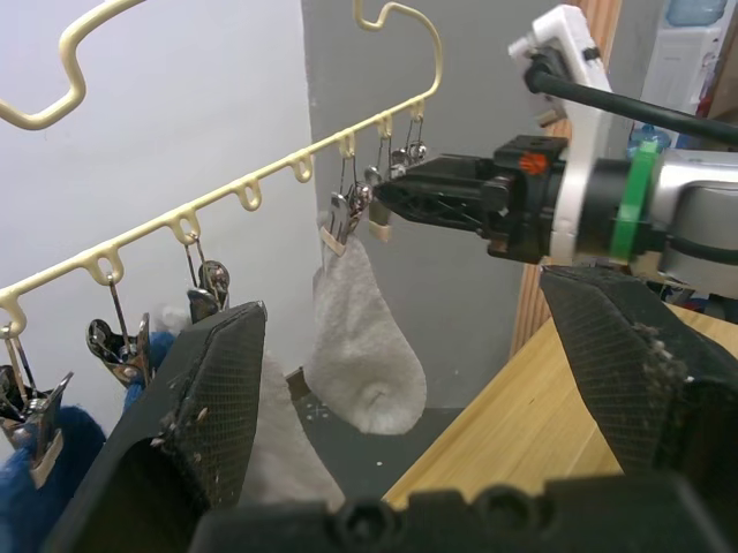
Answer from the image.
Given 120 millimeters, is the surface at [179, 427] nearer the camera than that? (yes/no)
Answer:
yes
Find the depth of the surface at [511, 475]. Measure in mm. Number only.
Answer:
340
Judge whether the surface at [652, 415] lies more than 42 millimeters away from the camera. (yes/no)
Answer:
yes
